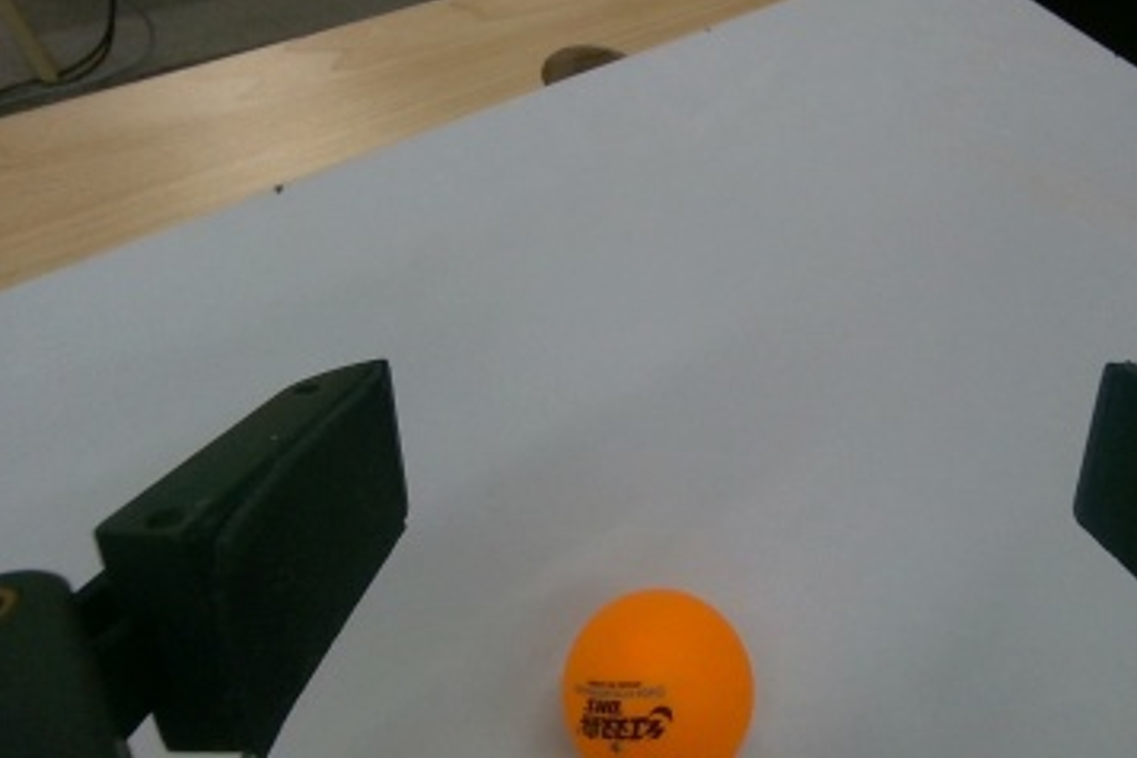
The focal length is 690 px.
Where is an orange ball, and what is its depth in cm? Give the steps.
Position in the image: (657, 683)
Opposite edges: (565, 673), (750, 673)
Size in pixels = 750 − 565 = 185 px
Physical size ≈ 3.7 cm
Distance = focal length × physical size ÷ size in pixels = 690 × 3.7 ÷ 185 = 13.8 cm
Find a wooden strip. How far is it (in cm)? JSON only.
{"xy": [119, 160], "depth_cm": 25.0}
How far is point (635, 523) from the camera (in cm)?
18.6
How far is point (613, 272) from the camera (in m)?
0.231
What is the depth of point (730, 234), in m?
0.250
